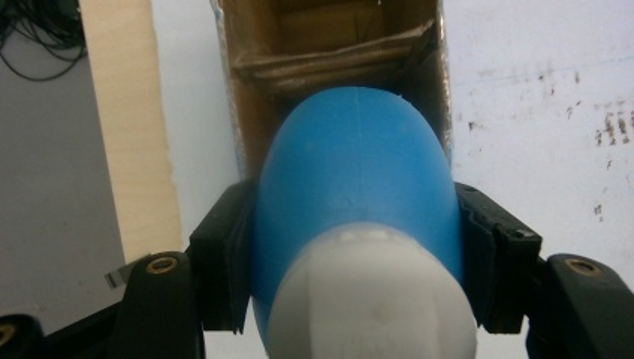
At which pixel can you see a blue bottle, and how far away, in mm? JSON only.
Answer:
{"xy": [358, 186], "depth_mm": 74}

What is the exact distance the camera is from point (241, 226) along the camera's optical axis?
0.264 ft

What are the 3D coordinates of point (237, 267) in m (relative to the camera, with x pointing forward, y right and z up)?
(0.076, -0.019, -0.020)

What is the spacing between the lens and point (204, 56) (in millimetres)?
333

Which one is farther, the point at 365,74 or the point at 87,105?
the point at 87,105

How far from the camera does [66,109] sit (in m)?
1.06

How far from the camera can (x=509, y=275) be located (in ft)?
0.23

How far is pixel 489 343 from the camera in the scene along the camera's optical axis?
0.33 metres

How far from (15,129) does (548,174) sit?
58.39 inches

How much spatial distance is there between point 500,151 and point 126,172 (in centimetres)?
39.5

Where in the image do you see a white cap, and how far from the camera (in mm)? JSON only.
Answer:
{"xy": [370, 298], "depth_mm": 52}

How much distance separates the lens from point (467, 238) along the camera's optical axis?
8.3 centimetres

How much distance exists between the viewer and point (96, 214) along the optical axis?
3.546ft

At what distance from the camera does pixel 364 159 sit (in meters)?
0.08

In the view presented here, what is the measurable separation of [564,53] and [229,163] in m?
0.34

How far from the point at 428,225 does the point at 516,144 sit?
11.33 inches

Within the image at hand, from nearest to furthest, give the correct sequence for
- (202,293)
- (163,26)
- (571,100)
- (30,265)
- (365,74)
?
(202,293) → (365,74) → (571,100) → (163,26) → (30,265)

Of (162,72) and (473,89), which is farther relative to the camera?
(162,72)

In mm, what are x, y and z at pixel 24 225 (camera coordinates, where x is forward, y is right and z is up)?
(1114, -1014, -156)
